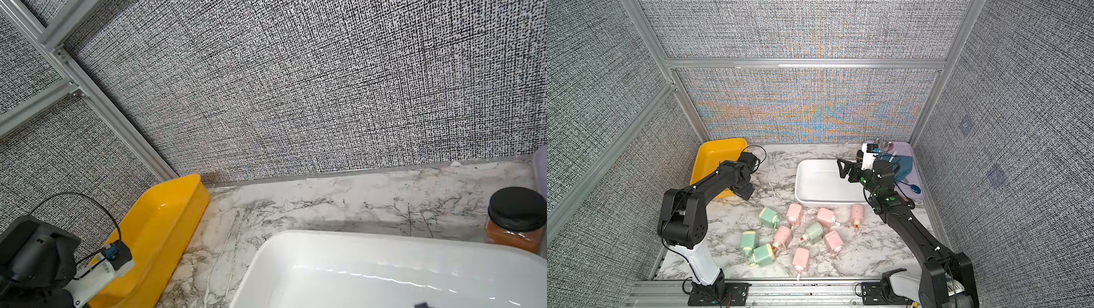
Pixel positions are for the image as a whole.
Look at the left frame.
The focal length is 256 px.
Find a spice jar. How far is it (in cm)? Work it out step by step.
Pixel: (514, 220)
Opposite edges: (510, 245), (524, 187)
Span in the image = √((524 - 510)² + (245 - 187)²) = 60 px
Physical span ≈ 5.5 cm
Depth = focal length · physical span / span in the image = 256 · 5.5 / 60 = 23.5 cm
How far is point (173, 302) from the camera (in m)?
0.531
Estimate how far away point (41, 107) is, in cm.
62.5
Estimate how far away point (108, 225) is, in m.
0.775
